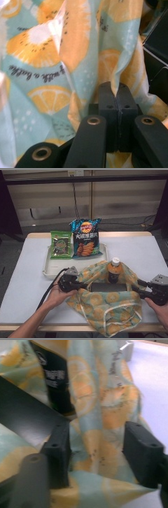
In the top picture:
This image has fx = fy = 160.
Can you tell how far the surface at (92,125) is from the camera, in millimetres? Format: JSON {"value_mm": 69}
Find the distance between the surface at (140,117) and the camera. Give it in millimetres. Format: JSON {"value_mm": 72}
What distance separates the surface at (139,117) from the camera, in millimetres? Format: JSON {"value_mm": 72}
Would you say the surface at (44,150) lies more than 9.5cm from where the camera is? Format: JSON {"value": false}
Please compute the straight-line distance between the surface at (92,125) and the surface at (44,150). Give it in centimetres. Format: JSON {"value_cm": 2.1}
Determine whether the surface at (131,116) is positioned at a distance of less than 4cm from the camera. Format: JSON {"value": false}
